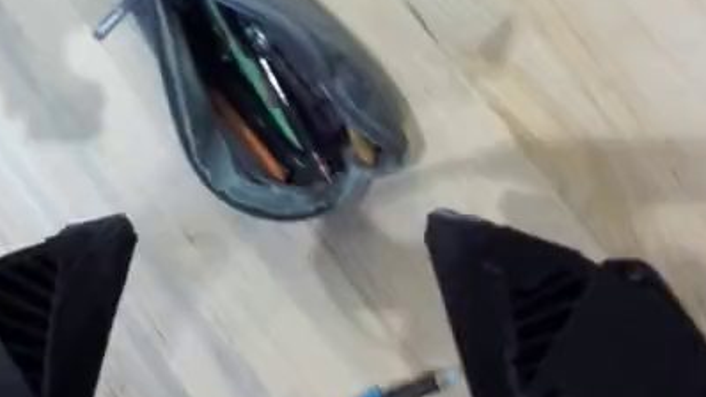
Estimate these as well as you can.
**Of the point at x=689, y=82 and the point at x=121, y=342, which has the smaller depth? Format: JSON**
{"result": "point at x=689, y=82"}

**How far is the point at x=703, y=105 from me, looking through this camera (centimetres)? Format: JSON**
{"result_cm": 38.3}

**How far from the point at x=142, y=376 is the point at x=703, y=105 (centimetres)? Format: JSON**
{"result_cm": 39.9}

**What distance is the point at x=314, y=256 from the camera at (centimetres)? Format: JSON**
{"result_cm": 43.1}

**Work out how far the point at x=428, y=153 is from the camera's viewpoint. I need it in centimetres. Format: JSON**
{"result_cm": 41.1}

